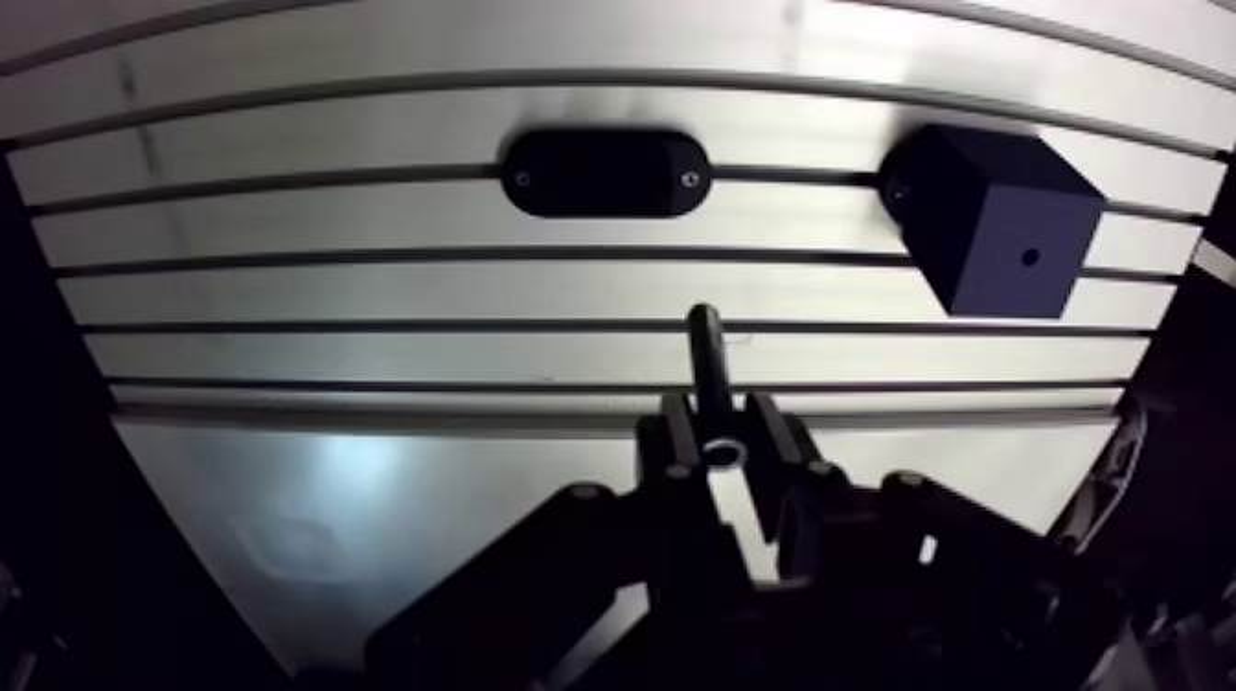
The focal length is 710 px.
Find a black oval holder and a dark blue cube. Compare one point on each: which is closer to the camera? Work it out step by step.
Black oval holder: pixel (607, 173), depth ≈ 32.9 cm
Dark blue cube: pixel (1003, 221), depth ≈ 28.0 cm
Depths: 28.0 < 32.9
Answer: dark blue cube
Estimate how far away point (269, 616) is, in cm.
64.1
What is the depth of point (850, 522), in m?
0.110
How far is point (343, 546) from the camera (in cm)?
54.7
